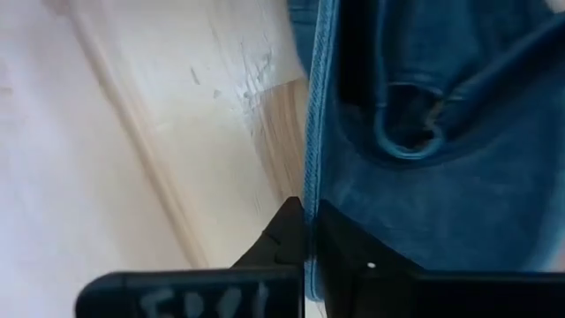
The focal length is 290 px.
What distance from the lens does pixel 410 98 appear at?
0.15 meters

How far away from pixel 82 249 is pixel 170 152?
0.213ft

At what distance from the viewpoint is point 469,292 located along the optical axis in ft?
0.12

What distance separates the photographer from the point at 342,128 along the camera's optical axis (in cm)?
14.6

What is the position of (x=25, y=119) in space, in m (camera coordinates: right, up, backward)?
(-0.122, 0.020, -0.133)

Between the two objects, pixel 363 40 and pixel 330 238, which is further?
pixel 363 40

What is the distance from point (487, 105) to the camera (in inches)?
6.02

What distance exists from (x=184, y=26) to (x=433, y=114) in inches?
5.42

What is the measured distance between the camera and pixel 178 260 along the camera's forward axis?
0.498 ft

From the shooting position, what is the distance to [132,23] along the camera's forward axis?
14.0 cm

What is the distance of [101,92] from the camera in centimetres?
13.9

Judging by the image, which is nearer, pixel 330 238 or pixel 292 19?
pixel 330 238

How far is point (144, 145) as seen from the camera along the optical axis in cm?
14.4

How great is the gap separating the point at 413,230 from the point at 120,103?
0.555ft

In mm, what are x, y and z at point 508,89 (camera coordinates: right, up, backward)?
(120, 39, -151)

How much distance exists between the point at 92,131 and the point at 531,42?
227 millimetres
